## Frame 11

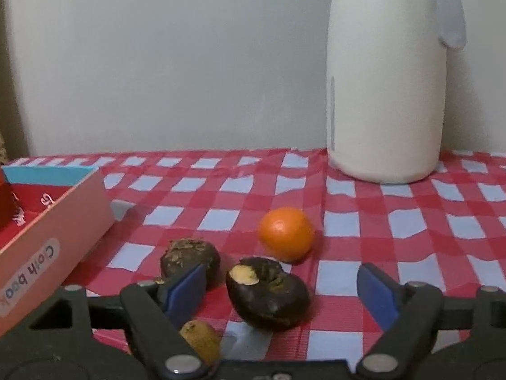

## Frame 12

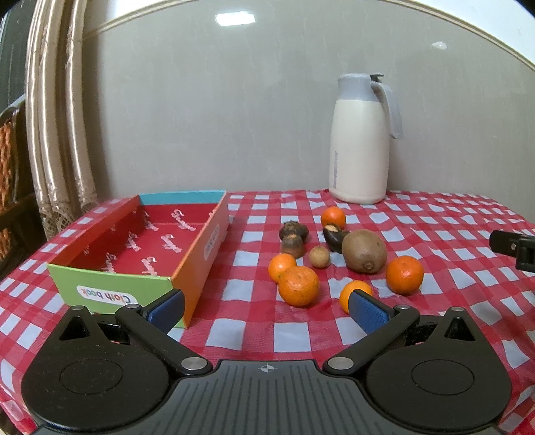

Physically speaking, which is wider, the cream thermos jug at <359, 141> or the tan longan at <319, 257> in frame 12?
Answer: cream thermos jug
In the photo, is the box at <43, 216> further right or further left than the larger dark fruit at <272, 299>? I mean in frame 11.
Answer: left
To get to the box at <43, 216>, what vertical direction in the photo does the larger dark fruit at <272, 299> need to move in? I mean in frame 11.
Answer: up
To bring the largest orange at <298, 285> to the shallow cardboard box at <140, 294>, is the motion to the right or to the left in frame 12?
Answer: left
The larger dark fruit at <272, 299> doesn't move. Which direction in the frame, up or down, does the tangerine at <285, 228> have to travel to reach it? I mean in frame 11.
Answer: down
